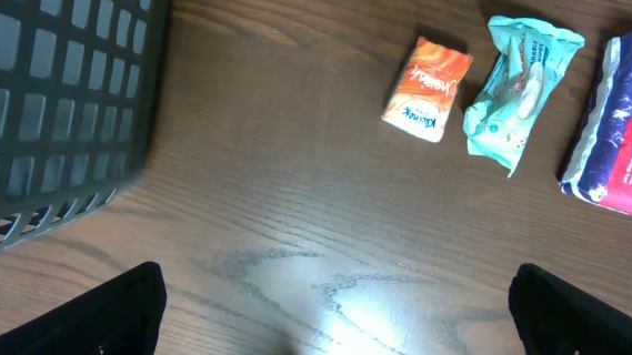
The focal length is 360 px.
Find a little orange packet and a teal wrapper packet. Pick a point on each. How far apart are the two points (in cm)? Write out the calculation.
Little orange packet: pixel (438, 66), depth ≈ 28.3 cm
Teal wrapper packet: pixel (537, 46), depth ≈ 27.1 cm
Gap across the image ≈ 7.3 cm
Depth gap = 28.3 − 27.1 = 1.2 cm
Straight-line distance = √(gap across the image² + depth gap²) = √(7.3² + 1.2²) = 7.4 cm
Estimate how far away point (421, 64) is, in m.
0.285
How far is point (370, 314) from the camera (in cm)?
32.7
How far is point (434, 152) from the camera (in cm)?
31.9
